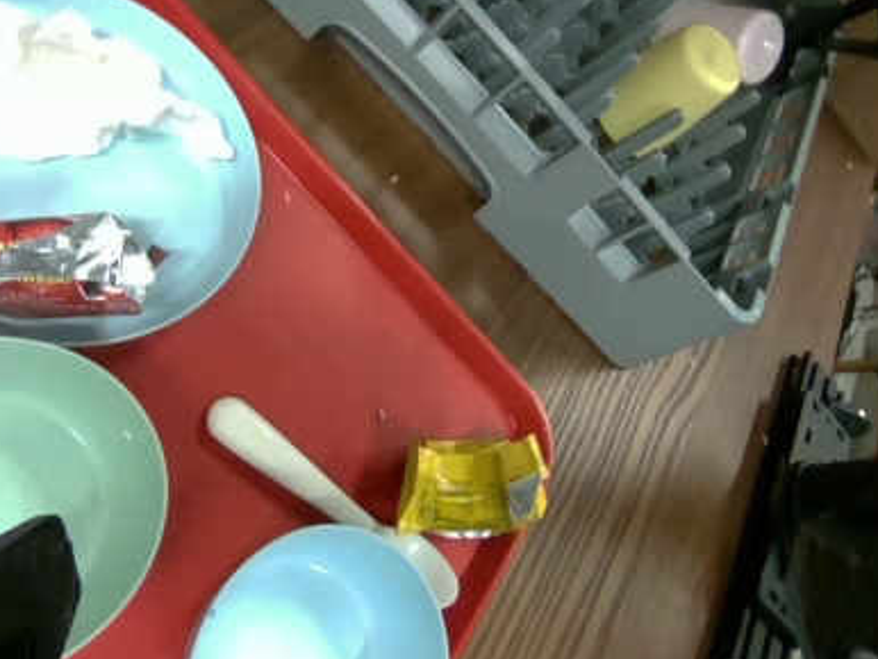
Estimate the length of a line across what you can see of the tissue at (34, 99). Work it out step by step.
Physical span ≈ 6.4 cm
Edges: (34, 10), (34, 160)
Span in the image = 160 - 10 = 150 px
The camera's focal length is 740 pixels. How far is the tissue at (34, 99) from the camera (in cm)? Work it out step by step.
Depth = focal length × physical span / span in the image = 740 × 6.4 / 150 = 31.6 cm
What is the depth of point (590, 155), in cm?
41.8
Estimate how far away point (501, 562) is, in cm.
41.1
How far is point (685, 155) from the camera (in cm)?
57.2
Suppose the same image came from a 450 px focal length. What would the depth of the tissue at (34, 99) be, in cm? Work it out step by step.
Depth = focal length × physical span / span in the image = 450 × 6.4 / 150 = 19.2 cm
